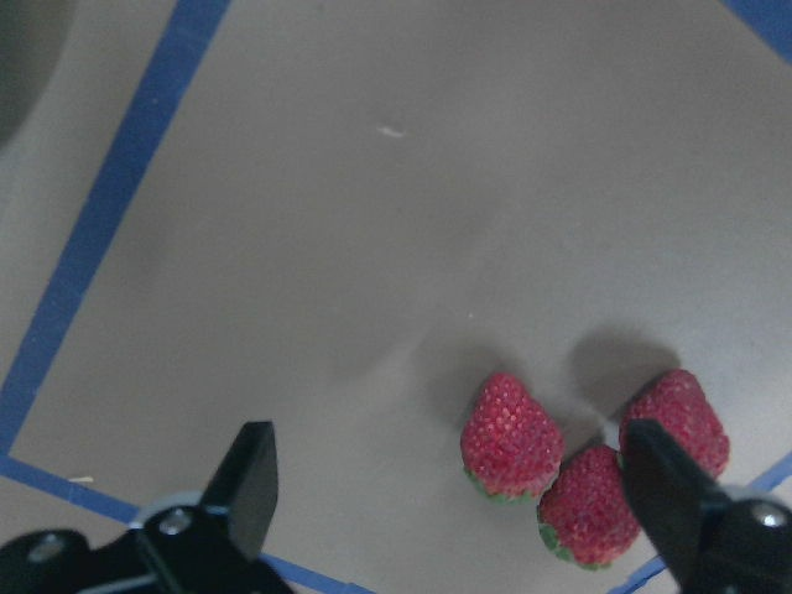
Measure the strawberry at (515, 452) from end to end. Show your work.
True size ~ 3.1 cm
Edge pixels: (475, 406), (545, 488)
Size in pixels = sqrt((545 - 475)**2 + (488 - 406)**2) = 108 px
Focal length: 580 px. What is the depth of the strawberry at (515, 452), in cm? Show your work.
Distance from the camera = focal length * true size / size in pixels = 580 * 3.1 / 108 = 16.6 cm
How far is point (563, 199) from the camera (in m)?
0.158
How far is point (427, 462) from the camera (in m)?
0.203
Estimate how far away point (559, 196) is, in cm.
15.7
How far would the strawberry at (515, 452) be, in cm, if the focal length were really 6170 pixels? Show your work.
Distance from the camera = focal length * true size / size in pixels = 6170 * 3.1 / 108 = 177.1 cm
